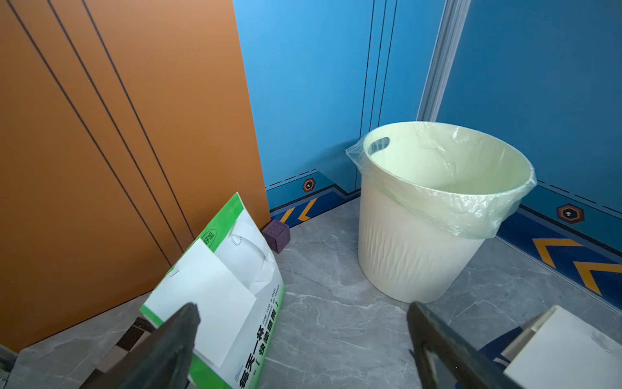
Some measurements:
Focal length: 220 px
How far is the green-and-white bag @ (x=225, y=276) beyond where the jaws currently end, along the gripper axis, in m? 0.16 meters.
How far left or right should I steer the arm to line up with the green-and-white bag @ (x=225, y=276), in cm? Left 11 centimeters.
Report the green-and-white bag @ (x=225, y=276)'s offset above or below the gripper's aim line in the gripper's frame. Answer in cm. Down 15 centimeters.
